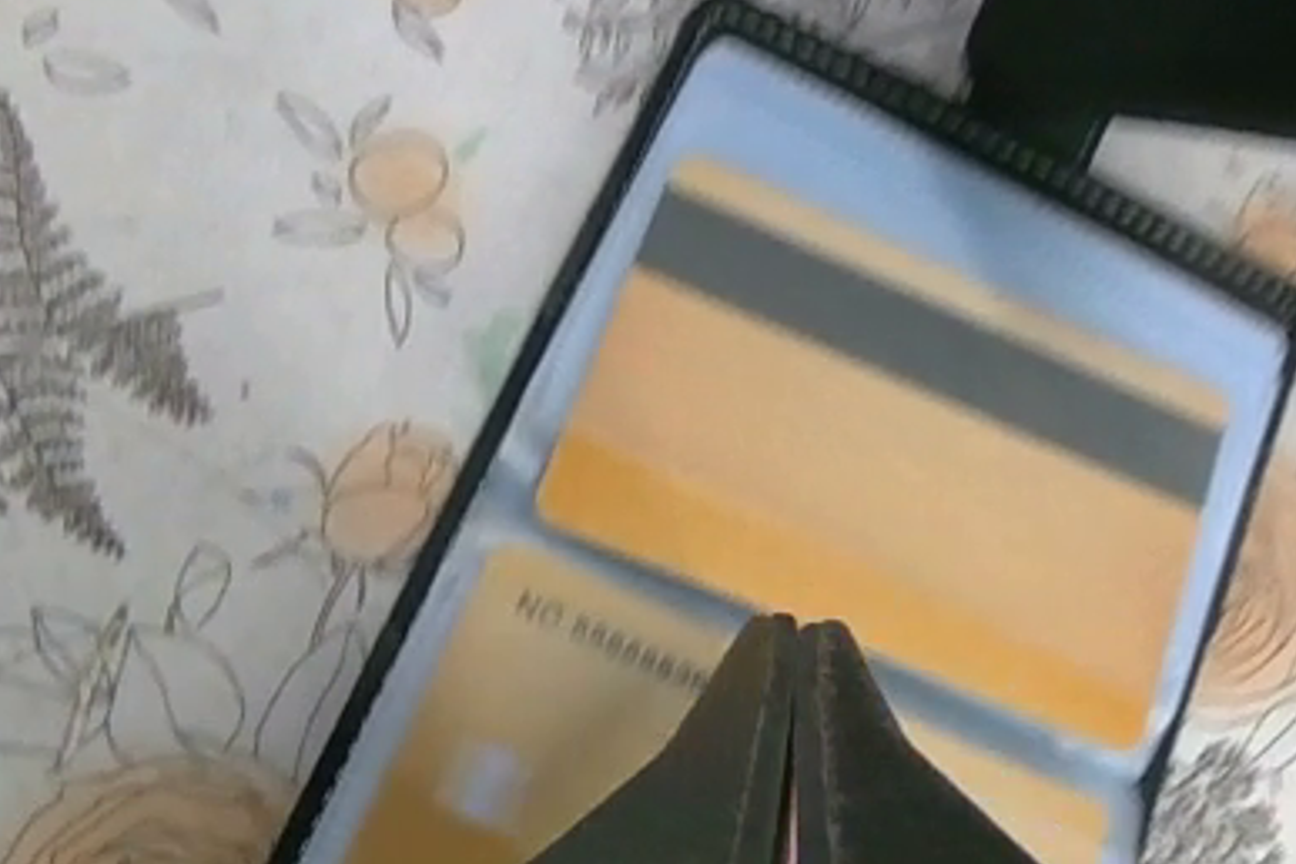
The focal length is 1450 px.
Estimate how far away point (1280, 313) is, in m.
0.218
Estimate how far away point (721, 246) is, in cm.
19.1
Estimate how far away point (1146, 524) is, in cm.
19.9
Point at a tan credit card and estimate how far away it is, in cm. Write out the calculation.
Pixel: (869, 447)
Edge pixels: (604, 333), (1191, 571)
Apparent span = √((1191 − 604)² + (571 − 333)²) = 633 px
Actual span ≈ 8.6 cm
Distance from the camera = focal length × actual span / apparent span = 1450 × 8.6 / 633 = 19.7 cm
